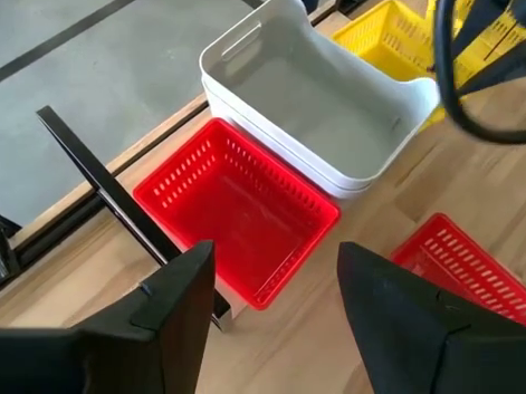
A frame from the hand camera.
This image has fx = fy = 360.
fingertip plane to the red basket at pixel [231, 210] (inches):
11.5
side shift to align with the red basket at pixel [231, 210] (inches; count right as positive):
-1.3
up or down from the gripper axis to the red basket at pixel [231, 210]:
down
